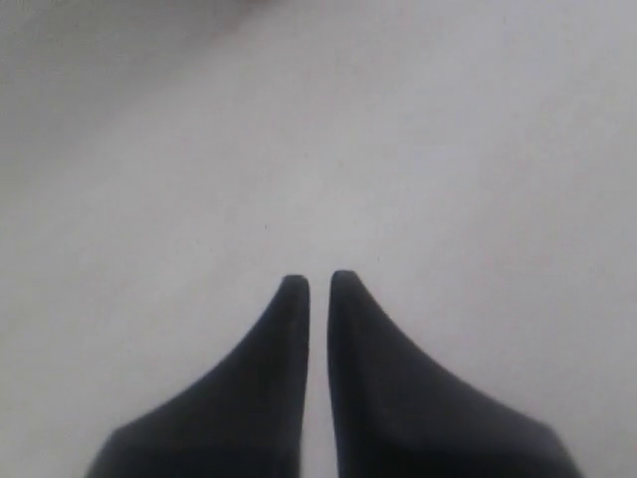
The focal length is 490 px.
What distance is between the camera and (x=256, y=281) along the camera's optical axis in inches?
14.90

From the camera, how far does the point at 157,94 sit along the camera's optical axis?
45.6 centimetres

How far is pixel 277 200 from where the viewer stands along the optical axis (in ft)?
1.298

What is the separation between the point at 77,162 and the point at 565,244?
409mm

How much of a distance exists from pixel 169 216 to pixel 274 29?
20.2 centimetres

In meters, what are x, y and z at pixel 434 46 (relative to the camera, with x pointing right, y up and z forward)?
(0.101, 0.146, 0.421)

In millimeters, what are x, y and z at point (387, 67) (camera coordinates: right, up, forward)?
(61, 129, 422)

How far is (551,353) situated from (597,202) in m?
0.113

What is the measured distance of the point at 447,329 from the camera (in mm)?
340

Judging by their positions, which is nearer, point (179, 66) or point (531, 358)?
point (531, 358)

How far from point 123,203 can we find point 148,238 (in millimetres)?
42

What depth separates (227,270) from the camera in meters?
0.385

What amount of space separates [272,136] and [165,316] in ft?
0.556

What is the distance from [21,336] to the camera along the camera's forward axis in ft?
1.310

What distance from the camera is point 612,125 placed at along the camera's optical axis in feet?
1.207

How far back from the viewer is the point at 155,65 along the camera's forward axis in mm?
471

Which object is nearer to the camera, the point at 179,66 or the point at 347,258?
the point at 347,258

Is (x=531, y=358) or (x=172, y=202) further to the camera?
(x=172, y=202)

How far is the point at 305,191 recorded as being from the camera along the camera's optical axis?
394 millimetres

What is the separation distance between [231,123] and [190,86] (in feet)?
0.200

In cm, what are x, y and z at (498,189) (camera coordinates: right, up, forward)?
(13.6, 2.0, 36.7)
